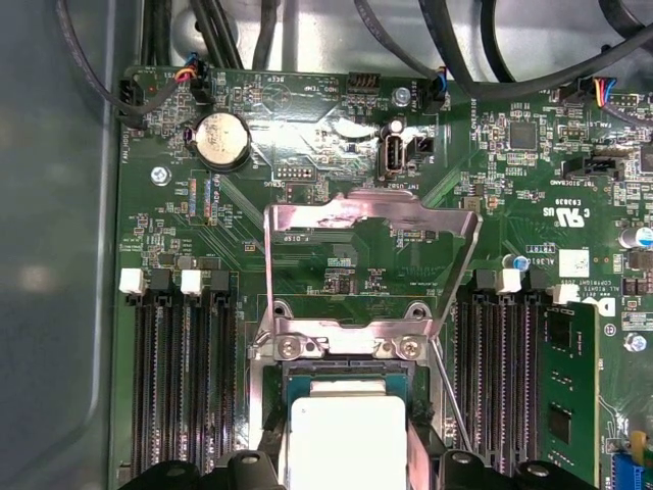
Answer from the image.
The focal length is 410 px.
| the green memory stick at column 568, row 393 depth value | 14.4 cm |
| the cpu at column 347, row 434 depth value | 14.2 cm |
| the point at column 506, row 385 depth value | 16.0 cm |
